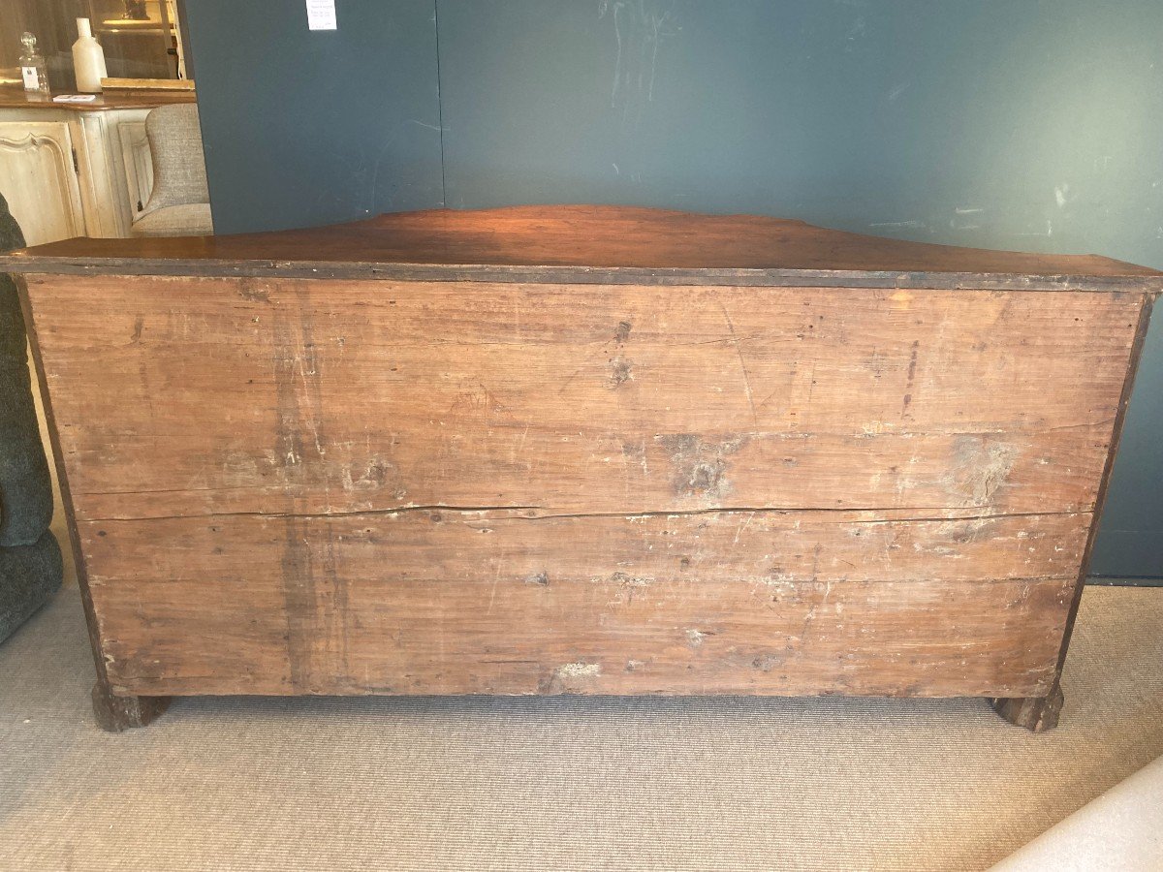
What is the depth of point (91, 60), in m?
4.684
